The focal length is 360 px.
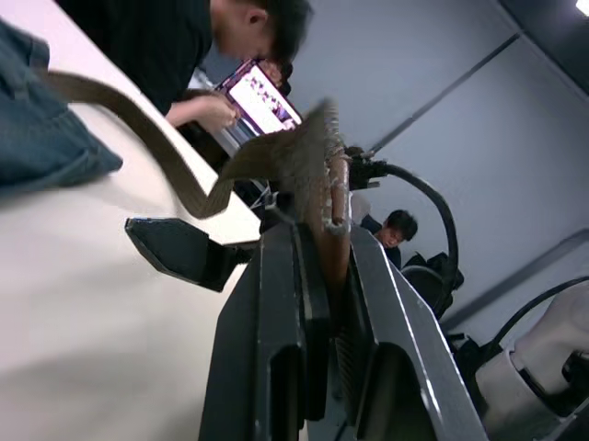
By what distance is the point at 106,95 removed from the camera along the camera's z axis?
369 millimetres

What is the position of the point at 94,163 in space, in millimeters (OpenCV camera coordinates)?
(-148, -43, 269)

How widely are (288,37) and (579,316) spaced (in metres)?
0.87

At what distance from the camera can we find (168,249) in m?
0.17

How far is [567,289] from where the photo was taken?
0.27m

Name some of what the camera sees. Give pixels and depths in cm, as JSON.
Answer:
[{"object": "seated person", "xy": [185, 47], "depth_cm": 83.7}]

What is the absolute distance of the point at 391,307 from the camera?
0.06m

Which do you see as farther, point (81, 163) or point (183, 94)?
point (183, 94)

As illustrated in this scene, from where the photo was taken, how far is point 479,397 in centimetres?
26.7

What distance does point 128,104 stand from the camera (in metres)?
0.38

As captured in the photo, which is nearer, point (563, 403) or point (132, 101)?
point (563, 403)

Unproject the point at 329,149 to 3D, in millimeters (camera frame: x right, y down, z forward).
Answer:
(9, -17, 87)

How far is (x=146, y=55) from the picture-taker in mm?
820

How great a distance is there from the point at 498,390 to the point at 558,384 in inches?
1.52

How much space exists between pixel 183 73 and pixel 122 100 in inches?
21.29

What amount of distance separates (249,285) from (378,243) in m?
0.03

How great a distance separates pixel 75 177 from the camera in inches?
10.10
